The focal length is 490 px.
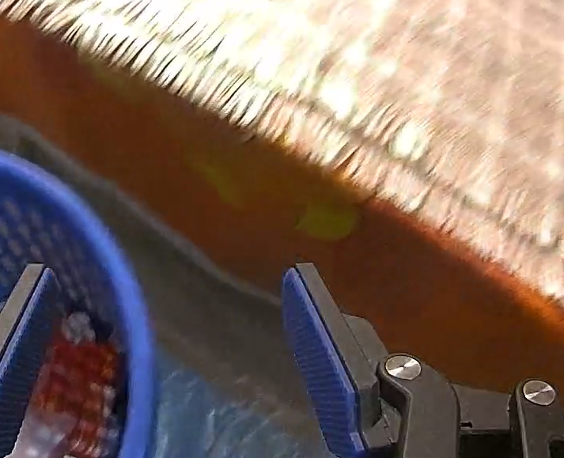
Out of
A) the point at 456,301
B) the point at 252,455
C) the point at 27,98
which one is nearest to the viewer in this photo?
the point at 456,301

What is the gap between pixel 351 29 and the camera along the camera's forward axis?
233 millimetres

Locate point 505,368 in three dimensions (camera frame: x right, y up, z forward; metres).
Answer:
(0.127, -0.080, 0.245)

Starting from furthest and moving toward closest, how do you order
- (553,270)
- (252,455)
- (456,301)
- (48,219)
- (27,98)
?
1. (252,455)
2. (27,98)
3. (48,219)
4. (456,301)
5. (553,270)

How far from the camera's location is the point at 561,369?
0.705 ft

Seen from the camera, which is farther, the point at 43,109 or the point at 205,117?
the point at 43,109

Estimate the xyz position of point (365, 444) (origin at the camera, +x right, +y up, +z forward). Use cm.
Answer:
(1.5, -3.5, 7.4)

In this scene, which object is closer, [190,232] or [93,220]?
[93,220]

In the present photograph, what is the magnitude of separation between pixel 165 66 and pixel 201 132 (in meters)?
0.04

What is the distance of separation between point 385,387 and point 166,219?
28.5 cm

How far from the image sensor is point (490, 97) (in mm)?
232

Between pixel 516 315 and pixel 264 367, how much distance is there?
294mm

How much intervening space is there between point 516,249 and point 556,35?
0.16 meters

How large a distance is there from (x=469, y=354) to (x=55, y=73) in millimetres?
297

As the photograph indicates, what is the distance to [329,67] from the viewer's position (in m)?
0.22

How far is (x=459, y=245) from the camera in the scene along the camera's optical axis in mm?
199

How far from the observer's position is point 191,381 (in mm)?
437

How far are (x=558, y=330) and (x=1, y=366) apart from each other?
21.7 cm

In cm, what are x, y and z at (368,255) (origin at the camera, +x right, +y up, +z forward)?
(4.2, -1.4, 23.3)

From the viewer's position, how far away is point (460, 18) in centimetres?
25.0

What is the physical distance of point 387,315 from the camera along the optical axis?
0.27 metres

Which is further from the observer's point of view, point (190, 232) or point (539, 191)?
point (190, 232)

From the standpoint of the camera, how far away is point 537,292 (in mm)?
197
